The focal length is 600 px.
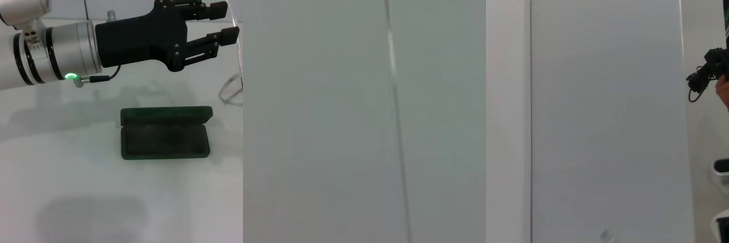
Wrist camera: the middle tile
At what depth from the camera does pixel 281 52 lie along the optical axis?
2.798 feet

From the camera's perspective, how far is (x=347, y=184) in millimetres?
797

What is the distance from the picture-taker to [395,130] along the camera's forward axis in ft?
2.69

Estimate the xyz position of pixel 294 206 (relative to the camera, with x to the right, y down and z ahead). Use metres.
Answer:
(-0.090, 0.110, 0.788)

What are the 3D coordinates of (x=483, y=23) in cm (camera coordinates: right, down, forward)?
(17.6, -14.5, 88.0)

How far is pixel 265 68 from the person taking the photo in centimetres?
84.4

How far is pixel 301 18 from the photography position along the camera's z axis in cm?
87.2

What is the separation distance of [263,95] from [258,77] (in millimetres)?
29

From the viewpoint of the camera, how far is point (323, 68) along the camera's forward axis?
0.85m

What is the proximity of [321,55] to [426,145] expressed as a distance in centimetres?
19.7

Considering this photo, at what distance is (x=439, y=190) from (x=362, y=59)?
8.40 inches

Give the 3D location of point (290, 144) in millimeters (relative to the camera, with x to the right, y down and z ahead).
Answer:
(-99, 30, 808)

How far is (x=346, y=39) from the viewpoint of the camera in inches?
33.95

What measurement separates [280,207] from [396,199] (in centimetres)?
15.1

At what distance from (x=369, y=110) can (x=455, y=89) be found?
12.7cm

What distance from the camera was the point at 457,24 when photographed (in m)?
0.88

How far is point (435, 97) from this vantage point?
0.84 meters

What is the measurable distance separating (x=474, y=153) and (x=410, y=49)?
176 millimetres
